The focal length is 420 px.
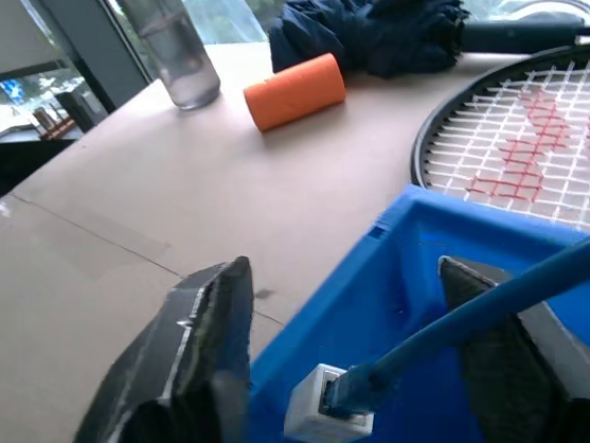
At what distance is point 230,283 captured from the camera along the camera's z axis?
0.08 m

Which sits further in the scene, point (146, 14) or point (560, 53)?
point (146, 14)

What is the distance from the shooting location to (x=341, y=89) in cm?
44.9

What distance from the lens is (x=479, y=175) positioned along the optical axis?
0.990 feet

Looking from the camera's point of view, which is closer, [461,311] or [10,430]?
[461,311]

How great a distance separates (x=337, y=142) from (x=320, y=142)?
0.064ft

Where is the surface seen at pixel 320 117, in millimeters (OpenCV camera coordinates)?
(28, -113, 453)

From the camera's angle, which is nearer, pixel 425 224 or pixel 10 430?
pixel 425 224

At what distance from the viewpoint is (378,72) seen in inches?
18.62

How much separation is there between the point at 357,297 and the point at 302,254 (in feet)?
0.41

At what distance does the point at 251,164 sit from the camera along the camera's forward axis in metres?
0.44

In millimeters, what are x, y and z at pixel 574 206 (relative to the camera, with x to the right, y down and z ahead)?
(177, -10, 262)

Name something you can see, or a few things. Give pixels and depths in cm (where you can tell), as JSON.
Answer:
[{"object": "white coupler", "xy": [327, 406], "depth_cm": 11.3}, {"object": "blue cable", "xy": [493, 301]}]

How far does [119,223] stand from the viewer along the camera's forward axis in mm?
440

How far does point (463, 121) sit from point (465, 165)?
0.06m

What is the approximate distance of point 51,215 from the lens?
0.51 metres

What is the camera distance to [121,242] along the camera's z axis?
1.354 ft

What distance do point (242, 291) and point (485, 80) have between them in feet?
1.17
